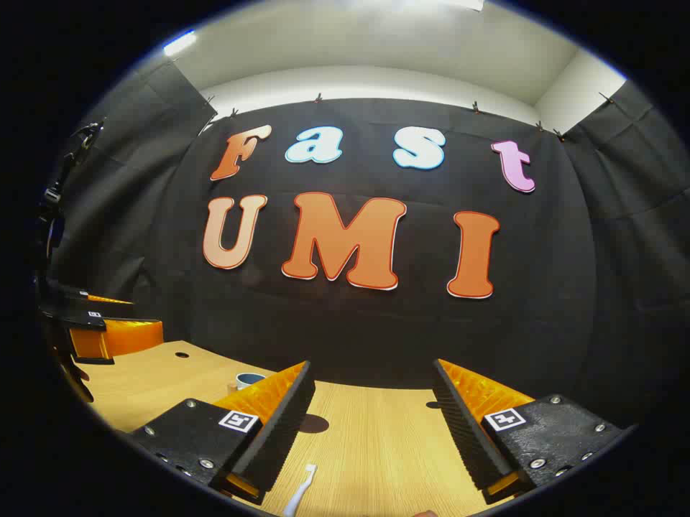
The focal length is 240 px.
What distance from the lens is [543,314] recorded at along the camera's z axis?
52.6cm

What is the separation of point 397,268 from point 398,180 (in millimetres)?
311

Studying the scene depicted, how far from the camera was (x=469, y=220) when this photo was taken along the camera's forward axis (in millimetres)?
609

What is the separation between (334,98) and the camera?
786mm

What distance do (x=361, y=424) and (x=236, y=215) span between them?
0.815 metres

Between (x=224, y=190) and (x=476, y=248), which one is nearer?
(x=476, y=248)

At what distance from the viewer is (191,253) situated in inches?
30.52

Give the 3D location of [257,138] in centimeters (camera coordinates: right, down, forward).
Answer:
(-38.4, -57.0, 79.7)

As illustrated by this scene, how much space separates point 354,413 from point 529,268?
27.69 inches

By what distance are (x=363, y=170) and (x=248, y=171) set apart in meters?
0.438

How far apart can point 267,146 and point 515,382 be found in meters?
1.343

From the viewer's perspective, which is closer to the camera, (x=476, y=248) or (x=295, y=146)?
(x=476, y=248)

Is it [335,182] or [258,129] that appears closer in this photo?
[335,182]

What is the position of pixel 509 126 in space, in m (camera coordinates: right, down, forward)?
(0.688, -0.680, 0.650)

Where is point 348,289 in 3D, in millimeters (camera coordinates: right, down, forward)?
(8, 101, 653)

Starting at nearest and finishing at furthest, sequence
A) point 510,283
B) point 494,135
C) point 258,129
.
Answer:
point 510,283 → point 494,135 → point 258,129

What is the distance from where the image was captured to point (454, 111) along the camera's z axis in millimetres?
689

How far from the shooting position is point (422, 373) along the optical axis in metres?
0.601

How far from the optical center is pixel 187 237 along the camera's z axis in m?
0.779

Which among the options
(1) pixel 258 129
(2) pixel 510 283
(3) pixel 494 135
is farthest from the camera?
(1) pixel 258 129

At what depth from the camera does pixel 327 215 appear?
678 mm

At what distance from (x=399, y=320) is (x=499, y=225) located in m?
0.456

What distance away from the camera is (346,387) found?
0.616m
